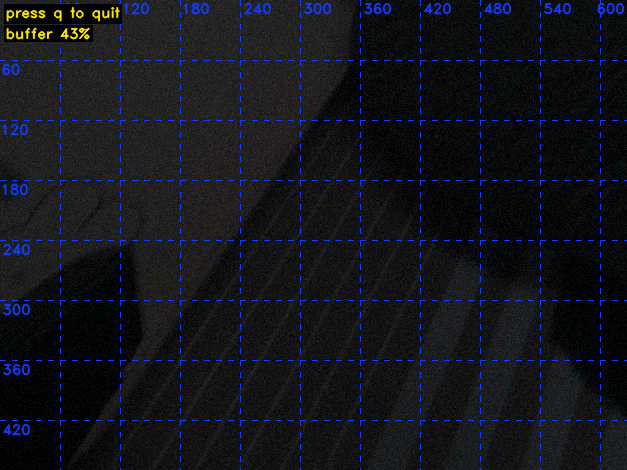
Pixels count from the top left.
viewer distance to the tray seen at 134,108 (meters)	0.20
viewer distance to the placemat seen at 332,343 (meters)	0.16
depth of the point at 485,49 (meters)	0.21
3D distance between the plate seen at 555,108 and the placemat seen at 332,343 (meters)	0.15
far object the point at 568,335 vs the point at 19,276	point at 19,276
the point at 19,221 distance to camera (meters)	0.18
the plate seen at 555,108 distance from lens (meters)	0.20
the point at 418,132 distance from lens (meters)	0.18
